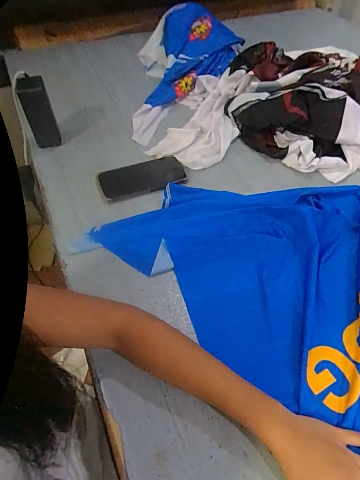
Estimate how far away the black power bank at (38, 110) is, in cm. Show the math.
Edges: (25, 73), (49, 148)
Real size parallel to the image plane ≈ 16.9 cm
Apparent size = √((49 − 25)² + (148 − 73)²) = 79 px
Focal length ≈ 300 px
Depth = focal length × real size ÷ apparent size = 300 × 16.9 ÷ 79 = 64.2 cm
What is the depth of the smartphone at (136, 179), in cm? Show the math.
Edges: (100, 189), (183, 168)
Real size parallel to the image plane ≈ 17.5 cm
Apparent size = √((183 − 100)² + (189 − 168)²) = 86 px
Depth = focal length × real size ÷ apparent size = 300 × 17.5 ÷ 86 = 61.0 cm
